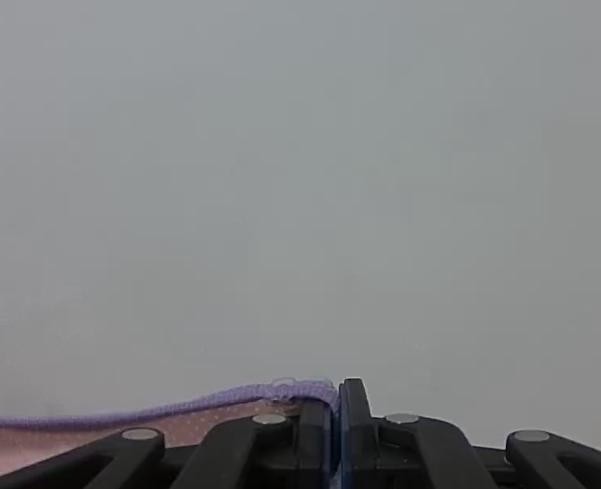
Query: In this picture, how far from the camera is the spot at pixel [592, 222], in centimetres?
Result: Its depth is about 36.7 centimetres.
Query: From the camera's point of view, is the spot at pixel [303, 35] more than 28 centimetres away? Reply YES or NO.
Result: YES
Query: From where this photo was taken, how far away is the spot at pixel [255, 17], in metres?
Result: Its depth is about 0.452 metres.
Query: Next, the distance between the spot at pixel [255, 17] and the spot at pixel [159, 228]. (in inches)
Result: It's about 8.0 inches.
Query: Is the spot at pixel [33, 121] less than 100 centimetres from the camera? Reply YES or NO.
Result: YES
